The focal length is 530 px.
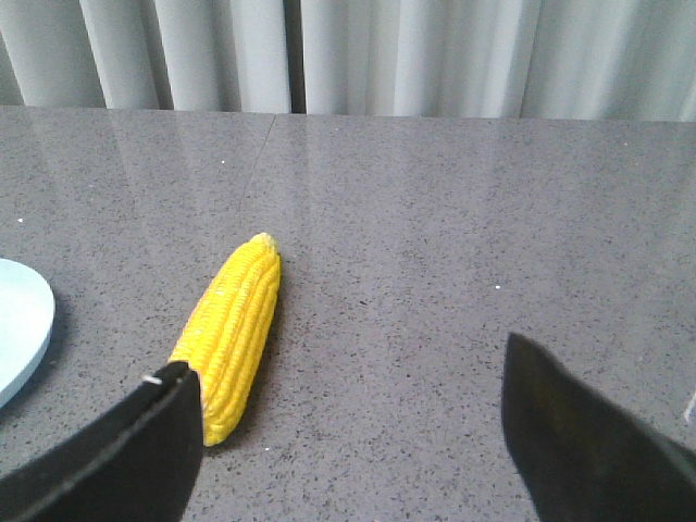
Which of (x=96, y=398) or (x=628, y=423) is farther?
(x=96, y=398)

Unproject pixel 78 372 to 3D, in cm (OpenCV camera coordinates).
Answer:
(-17.1, 8.0, 34.8)

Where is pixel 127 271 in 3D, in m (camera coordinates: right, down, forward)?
(-0.174, 0.018, 0.432)

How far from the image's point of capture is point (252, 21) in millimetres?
632

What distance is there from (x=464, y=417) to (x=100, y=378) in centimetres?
22.9

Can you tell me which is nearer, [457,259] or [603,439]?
[603,439]

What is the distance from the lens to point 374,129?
0.660m

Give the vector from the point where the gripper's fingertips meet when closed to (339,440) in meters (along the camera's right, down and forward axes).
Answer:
(-0.006, 0.078, 0.191)

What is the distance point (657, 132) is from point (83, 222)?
0.648 meters

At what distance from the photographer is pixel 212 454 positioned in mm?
301

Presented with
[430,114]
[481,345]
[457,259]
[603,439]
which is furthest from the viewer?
[430,114]

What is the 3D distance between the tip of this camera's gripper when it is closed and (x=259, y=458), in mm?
208

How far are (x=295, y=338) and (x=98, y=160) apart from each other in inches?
14.00

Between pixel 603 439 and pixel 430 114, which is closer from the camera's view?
pixel 603 439

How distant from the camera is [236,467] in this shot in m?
0.295

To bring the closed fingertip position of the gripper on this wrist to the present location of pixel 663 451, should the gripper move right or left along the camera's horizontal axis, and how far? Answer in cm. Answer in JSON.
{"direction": "right", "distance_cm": 4.1}

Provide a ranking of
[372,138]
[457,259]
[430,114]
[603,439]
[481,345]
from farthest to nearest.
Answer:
[430,114], [372,138], [457,259], [481,345], [603,439]

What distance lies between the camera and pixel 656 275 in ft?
1.413

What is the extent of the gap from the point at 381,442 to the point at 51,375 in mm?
214

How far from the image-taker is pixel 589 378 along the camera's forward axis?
13.59 inches

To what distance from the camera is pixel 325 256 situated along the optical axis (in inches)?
17.70

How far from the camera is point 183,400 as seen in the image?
4.06 inches

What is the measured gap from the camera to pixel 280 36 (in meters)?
0.644

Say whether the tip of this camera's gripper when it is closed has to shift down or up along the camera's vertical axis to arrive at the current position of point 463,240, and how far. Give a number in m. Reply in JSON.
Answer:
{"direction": "up", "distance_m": 0.039}

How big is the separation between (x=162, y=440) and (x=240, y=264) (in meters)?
0.276

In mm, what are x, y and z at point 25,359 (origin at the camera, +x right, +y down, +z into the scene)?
(-200, 69, 338)

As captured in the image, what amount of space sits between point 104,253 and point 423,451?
306mm
